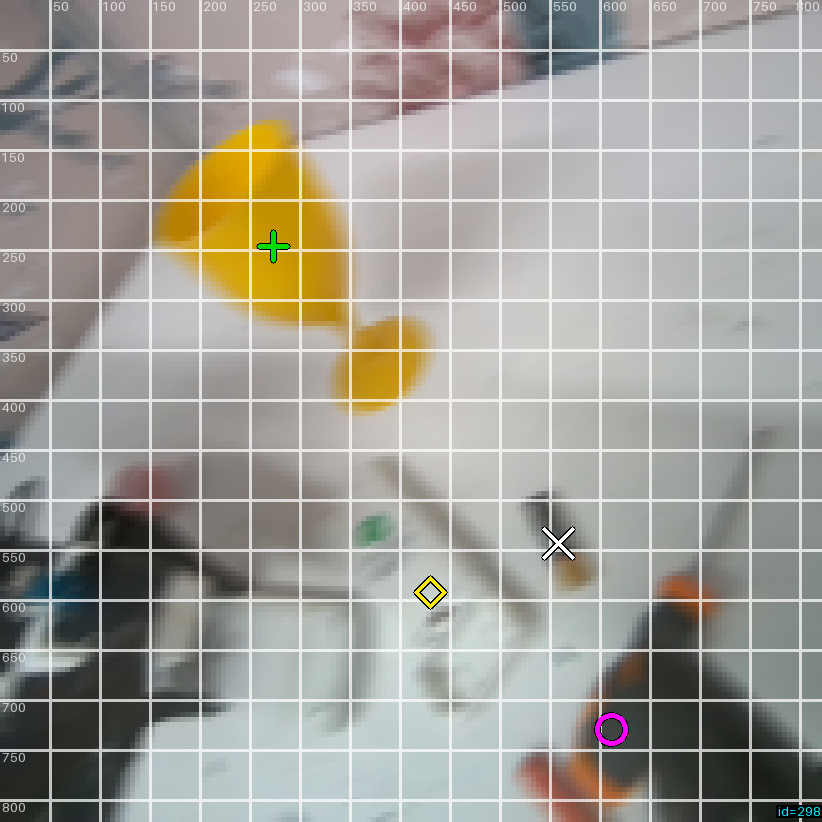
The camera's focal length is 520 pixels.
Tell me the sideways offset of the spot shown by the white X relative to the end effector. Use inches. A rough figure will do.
3 inches right.
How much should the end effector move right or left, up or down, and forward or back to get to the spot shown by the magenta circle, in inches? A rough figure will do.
3 inches right, then 4 inches down, then 2 inches forward.
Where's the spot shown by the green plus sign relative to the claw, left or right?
Left.
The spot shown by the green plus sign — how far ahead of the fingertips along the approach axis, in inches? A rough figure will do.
8 inches.
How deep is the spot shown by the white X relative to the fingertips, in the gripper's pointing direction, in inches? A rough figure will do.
5 inches.
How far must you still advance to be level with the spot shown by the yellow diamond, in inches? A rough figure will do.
5 inches.
